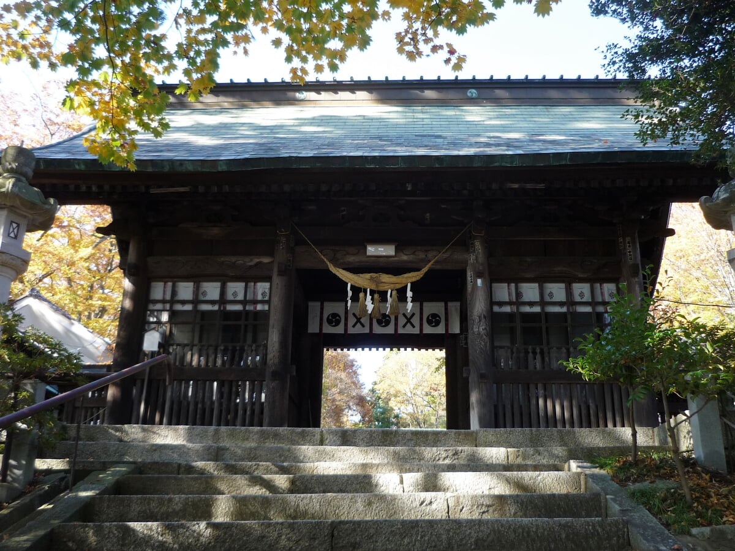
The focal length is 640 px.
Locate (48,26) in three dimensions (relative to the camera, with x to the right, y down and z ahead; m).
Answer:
(-3.30, -2.58, 6.61)

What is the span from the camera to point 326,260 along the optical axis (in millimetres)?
9453

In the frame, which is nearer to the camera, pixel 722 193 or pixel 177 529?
pixel 177 529

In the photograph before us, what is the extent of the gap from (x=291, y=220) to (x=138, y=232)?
7.51 feet

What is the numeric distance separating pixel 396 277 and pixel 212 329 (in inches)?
113

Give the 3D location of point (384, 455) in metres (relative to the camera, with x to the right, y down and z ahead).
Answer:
(0.16, 1.75, 6.23)

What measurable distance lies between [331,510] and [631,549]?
85.1 inches

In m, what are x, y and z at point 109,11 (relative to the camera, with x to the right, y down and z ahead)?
(-2.44, -2.49, 6.04)

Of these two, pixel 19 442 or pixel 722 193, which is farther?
pixel 722 193

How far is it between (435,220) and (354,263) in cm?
140

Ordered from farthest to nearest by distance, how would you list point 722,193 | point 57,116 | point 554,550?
point 57,116 → point 722,193 → point 554,550

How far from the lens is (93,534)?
175 inches

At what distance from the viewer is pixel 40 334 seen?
20.4ft

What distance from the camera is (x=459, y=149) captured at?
910 centimetres

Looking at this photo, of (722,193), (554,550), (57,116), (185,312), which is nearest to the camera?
(554,550)

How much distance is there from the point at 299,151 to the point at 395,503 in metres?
5.60

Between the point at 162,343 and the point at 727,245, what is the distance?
17.1 metres

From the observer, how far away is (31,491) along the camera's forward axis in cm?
518

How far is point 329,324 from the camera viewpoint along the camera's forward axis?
1257 centimetres

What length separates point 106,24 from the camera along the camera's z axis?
6020 millimetres

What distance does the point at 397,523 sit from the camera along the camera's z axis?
177 inches

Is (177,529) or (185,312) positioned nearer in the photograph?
(177,529)

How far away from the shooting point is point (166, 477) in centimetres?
545
